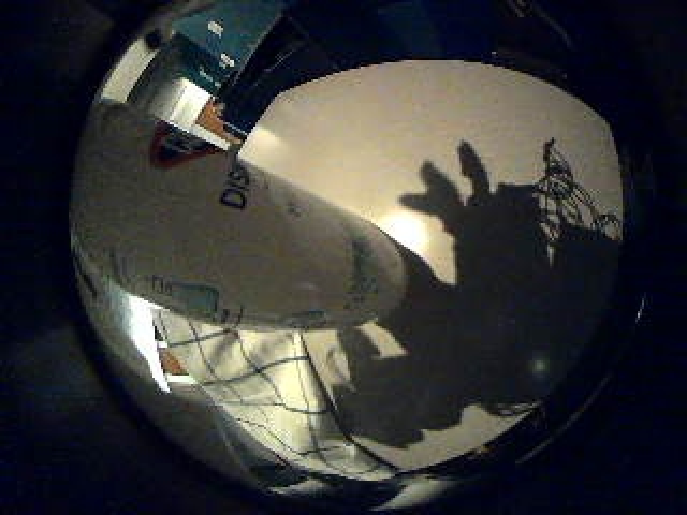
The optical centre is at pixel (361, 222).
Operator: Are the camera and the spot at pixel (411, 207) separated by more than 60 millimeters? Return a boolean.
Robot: true
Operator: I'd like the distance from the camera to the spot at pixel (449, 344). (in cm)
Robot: 7.3 centimeters
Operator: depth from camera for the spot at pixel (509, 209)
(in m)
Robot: 0.077 meters
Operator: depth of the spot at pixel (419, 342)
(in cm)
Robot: 8.2 centimeters
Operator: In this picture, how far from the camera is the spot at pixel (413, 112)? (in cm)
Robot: 13.4 centimeters
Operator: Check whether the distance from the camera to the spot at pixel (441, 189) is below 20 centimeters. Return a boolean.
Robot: true
